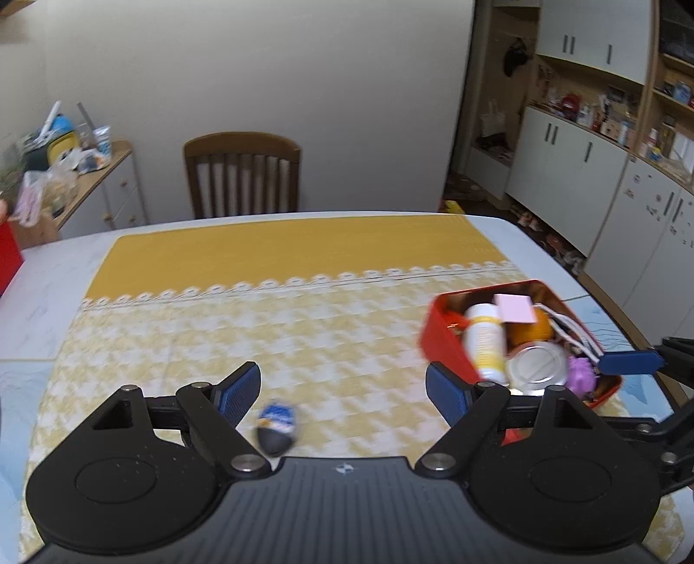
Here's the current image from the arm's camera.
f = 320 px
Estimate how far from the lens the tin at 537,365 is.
~11.2 in
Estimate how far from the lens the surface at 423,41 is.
~36.9 in
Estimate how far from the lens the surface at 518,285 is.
~14.4 in
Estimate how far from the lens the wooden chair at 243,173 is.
~42.4 in
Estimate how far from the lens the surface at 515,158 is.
~87.5 in
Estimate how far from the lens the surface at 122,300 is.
~14.6 in
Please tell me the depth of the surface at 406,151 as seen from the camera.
~48.6 in
